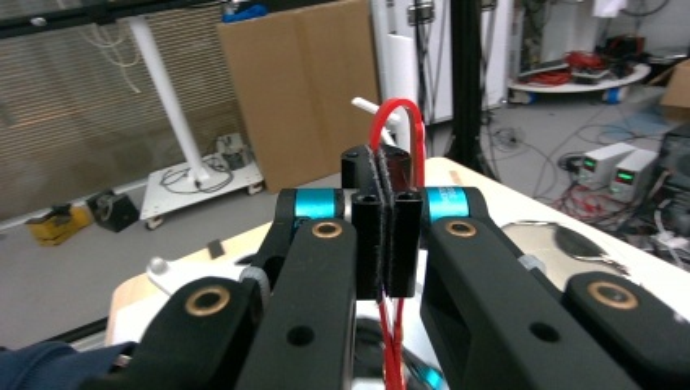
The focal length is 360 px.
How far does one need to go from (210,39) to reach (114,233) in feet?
3.945

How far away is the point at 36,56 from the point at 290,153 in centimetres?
134.4

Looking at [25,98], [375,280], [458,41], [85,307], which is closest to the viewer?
[375,280]

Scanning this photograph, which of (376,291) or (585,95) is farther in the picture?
(585,95)

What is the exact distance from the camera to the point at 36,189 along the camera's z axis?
78.98 inches

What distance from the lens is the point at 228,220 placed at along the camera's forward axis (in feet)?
5.998

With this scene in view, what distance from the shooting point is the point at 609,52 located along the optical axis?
8.394 feet

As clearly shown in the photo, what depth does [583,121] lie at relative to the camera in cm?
216.6

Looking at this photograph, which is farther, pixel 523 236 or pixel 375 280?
pixel 523 236

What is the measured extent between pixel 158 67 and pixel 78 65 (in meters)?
0.585

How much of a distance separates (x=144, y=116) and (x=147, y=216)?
2.108ft

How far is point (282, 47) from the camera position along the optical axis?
1621 mm

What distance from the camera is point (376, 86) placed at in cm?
187.1

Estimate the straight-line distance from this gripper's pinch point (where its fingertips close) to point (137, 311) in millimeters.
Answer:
446

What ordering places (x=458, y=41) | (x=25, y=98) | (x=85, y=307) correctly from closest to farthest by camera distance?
1. (x=458, y=41)
2. (x=85, y=307)
3. (x=25, y=98)

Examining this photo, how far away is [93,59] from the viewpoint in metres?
1.844

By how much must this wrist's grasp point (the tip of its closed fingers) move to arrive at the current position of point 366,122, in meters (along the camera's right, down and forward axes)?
(0.113, -0.400, 1.825)

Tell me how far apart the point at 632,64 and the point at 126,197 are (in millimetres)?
3390

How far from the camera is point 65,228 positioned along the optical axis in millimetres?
1932

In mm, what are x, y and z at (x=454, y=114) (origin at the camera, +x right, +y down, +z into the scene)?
(422, -307, 1354)

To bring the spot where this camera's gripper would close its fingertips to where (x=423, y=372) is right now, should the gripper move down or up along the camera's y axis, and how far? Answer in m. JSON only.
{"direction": "down", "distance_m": 0.147}

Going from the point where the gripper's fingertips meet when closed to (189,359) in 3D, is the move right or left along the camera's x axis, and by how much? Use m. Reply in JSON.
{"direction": "left", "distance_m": 0.030}

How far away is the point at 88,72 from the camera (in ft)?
6.107

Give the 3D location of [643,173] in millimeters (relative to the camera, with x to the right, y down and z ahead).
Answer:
(1155, -83, 1356)

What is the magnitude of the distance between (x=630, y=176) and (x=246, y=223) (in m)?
1.675

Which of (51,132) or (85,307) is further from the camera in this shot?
(51,132)

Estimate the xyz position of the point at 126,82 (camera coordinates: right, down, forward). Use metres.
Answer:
(-1.210, -0.624, 1.945)
